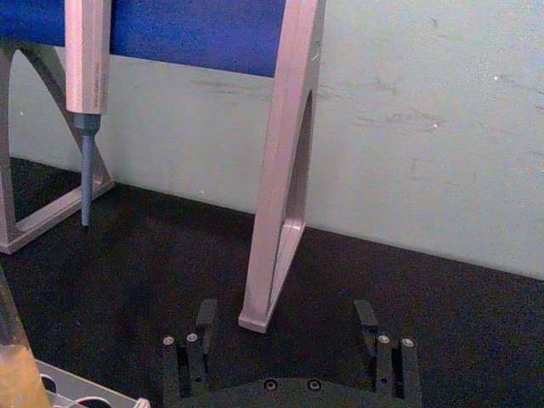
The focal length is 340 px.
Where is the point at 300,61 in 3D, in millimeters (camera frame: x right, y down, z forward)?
(20, -94, 221)

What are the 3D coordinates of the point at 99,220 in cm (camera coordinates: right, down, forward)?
(-21.1, 2.0, 41.4)

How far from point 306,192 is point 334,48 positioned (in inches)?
5.85

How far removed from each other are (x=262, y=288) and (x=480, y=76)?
10.94 inches

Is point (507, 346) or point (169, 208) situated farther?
point (169, 208)

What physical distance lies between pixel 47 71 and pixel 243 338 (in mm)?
337

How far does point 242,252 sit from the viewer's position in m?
0.382

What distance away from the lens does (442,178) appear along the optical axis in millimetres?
361

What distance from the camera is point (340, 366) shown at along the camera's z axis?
0.896ft

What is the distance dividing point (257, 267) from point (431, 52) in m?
0.253

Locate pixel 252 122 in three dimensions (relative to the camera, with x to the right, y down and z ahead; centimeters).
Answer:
(-2.1, -9.6, 39.5)

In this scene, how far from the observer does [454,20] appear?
0.957 ft

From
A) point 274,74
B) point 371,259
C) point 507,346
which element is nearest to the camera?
point 274,74

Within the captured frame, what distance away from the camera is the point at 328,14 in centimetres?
31.4

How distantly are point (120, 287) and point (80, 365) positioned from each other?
0.263ft

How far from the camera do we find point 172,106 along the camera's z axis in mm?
412

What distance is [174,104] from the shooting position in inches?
16.14

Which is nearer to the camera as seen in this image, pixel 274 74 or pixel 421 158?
pixel 274 74

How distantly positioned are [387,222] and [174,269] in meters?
0.251

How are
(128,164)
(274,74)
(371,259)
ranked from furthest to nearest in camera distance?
(128,164)
(371,259)
(274,74)

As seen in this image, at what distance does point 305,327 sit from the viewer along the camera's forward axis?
303mm

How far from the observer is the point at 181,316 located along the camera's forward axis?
0.304 metres
